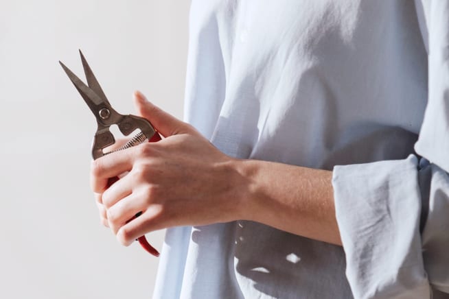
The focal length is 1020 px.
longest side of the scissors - 19 centimetres.
